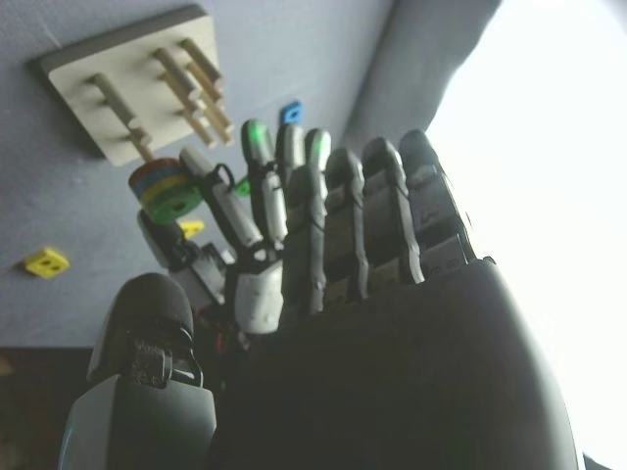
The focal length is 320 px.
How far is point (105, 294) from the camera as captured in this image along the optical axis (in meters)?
0.416

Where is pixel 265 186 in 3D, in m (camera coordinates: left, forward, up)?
(0.045, 0.209, 0.041)

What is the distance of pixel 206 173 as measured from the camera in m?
0.200

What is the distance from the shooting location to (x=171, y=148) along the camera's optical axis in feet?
1.011

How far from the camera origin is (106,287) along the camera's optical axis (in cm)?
40.7

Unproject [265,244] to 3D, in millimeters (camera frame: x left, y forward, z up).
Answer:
(46, 214, 4)

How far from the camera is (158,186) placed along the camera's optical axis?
198 millimetres

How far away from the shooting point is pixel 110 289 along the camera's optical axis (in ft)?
1.369

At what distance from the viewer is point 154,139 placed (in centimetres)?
27.3

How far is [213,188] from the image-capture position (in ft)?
0.653

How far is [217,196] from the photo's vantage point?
200 mm

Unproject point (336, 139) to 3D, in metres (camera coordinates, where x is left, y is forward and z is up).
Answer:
(-0.002, 0.557, 0.191)
